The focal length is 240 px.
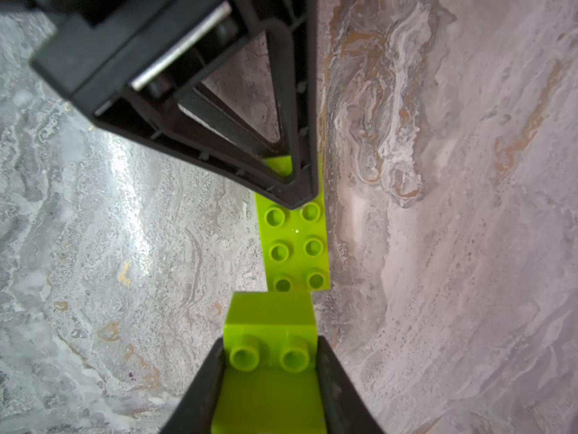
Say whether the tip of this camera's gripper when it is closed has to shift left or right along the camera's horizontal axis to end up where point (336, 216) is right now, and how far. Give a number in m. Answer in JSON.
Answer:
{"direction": "right", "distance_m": 0.038}

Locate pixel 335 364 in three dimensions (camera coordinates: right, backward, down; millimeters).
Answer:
(15, -83, 45)

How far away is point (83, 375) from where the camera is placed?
162 millimetres

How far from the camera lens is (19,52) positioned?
0.371 ft

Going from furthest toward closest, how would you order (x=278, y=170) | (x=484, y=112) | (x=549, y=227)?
(x=549, y=227) > (x=484, y=112) > (x=278, y=170)

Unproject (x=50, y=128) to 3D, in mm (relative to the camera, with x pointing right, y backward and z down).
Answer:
(-134, -123, -46)

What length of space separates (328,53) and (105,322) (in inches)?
8.26

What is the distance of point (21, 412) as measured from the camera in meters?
0.163

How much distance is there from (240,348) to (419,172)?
0.465ft

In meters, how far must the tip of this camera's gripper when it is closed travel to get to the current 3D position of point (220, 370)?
0.023

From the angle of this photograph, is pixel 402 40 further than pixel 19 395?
No

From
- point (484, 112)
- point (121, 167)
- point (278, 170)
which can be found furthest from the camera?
point (484, 112)

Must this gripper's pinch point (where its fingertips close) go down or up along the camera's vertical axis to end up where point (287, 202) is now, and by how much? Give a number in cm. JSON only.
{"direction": "up", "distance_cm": 5.5}

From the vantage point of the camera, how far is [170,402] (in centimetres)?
17.7

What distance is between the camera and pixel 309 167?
3.79 inches

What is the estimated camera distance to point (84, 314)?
15.2 cm

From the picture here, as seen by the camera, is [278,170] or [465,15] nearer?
[278,170]

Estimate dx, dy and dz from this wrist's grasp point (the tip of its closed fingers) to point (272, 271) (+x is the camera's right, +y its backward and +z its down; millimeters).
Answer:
(0, -21, -25)

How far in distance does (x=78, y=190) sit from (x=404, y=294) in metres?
0.220

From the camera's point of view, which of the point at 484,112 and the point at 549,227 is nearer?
the point at 484,112

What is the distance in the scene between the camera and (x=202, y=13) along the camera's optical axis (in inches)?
1.91

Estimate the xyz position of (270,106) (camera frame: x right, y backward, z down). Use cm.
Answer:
(-1.1, -13.7, -5.9)

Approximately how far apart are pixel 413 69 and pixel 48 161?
0.704ft

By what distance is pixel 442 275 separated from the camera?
0.179 m

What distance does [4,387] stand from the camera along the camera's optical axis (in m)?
0.156

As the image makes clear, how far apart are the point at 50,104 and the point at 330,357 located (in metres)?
0.181

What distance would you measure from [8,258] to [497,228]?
1.038 ft
